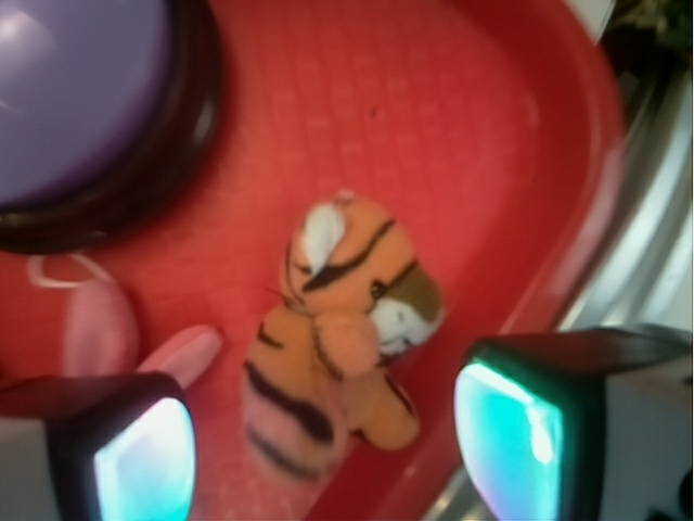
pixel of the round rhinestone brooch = Not visible
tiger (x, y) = (x=337, y=342)
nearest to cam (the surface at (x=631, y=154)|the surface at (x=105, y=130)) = surface at (x=105, y=130)
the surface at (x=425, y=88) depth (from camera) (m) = 0.104
